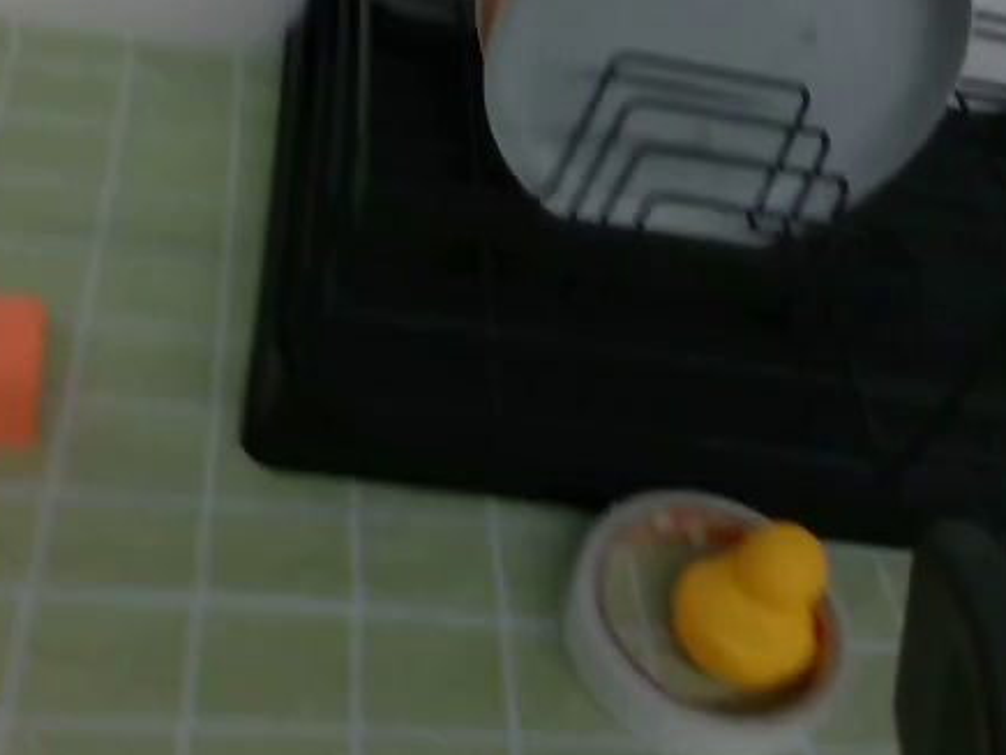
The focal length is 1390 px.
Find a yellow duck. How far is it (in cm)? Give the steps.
Pixel: (751, 606)
Edge pixels: (736, 689), (758, 522)
Size in pixels = √((758 - 736)² + (689 - 522)²) = 168 px
Physical size ≈ 5.6 cm
Distance = focal length × physical size / size in pixels = 1390 × 5.6 / 168 = 46.3 cm
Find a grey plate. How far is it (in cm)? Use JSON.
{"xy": [727, 42], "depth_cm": 56.1}
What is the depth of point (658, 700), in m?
0.445
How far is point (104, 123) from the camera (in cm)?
65.0
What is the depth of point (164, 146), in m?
0.648
